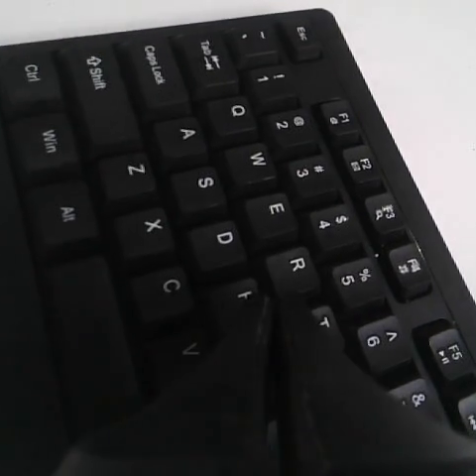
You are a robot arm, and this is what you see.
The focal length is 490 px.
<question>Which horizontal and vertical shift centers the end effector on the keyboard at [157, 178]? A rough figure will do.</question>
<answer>The offset is 4 centimeters left and 3 centimeters up.</answer>
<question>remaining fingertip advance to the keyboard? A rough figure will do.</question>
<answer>5 centimeters ahead.</answer>
